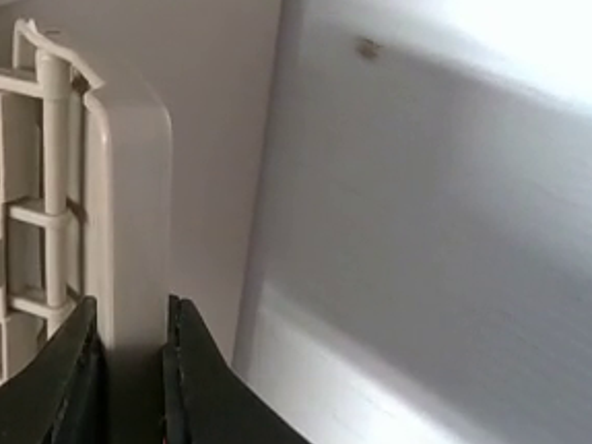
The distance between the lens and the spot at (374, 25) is 0.20 m.
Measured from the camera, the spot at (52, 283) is 0.14 m away.
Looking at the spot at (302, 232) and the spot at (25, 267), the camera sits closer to the spot at (25, 267).
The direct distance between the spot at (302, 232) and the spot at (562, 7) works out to 0.09 m.
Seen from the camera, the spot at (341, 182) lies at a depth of 0.22 m.
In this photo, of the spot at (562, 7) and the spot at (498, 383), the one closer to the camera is the spot at (562, 7).
